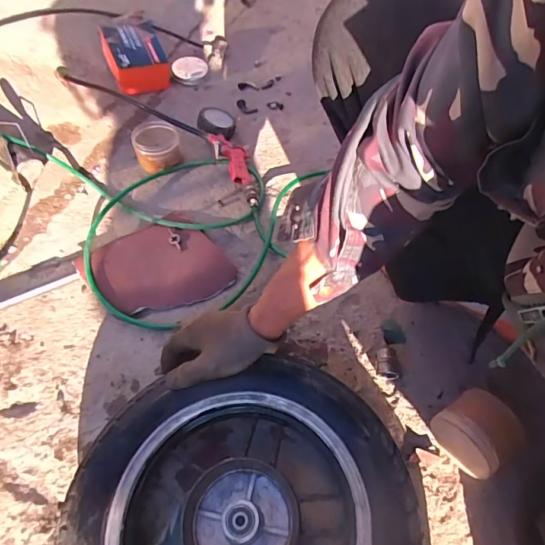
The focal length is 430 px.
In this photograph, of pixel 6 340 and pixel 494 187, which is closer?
pixel 494 187

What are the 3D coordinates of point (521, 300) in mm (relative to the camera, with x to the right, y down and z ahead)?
(165, 19, 279)

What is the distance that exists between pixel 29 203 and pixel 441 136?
722mm

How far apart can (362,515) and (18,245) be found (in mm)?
665

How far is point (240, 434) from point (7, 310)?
40.3 centimetres

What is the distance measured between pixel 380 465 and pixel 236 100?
2.562 feet

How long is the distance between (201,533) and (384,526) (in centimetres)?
19.8

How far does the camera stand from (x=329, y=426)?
49.0 cm

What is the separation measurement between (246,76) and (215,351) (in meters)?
0.744

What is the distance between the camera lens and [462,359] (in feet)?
1.922

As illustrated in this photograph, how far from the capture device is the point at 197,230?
72.9cm

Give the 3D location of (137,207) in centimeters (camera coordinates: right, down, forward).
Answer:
(-24.1, -11.5, 77.3)

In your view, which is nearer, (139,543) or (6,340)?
(139,543)

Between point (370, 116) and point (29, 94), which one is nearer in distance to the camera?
point (370, 116)

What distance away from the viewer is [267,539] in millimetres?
465

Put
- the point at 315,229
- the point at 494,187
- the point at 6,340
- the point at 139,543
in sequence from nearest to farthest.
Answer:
the point at 494,187, the point at 315,229, the point at 139,543, the point at 6,340

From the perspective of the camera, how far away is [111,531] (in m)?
0.436

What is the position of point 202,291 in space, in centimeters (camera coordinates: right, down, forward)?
(-10.9, 3.0, 67.2)

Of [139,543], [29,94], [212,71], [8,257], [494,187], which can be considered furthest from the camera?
[212,71]

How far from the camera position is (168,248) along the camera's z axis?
70.6cm

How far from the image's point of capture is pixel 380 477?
17.84 inches

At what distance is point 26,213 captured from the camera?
0.762m

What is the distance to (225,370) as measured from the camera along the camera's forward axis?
0.481m
